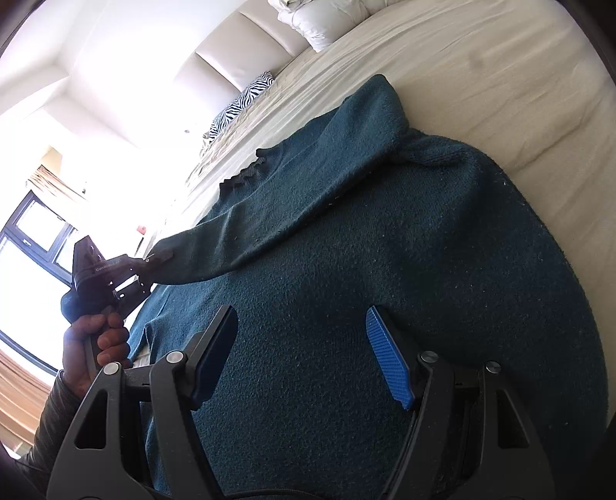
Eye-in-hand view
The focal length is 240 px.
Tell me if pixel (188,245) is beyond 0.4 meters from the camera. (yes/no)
No

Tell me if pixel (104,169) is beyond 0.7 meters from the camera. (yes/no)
Yes

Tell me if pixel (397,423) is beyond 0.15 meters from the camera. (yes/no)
No

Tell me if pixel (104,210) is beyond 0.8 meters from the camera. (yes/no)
Yes

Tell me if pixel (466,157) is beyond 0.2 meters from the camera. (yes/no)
No

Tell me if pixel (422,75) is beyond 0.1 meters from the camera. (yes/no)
Yes

